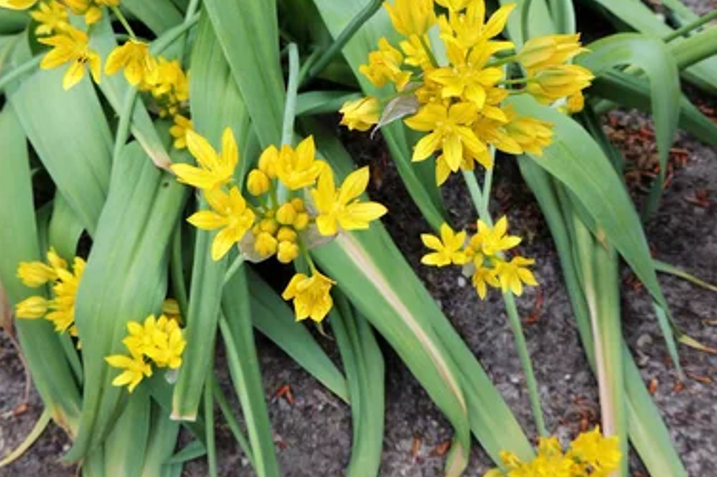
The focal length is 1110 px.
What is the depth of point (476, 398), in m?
0.427
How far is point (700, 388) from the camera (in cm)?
44.0
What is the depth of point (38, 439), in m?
0.456
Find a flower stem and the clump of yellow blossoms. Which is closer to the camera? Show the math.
Flower stem: pixel (510, 306), depth ≈ 38.7 cm
Clump of yellow blossoms: pixel (465, 75), depth ≈ 27.6 cm
Compare the depths: 27.6 < 38.7
Closer: clump of yellow blossoms
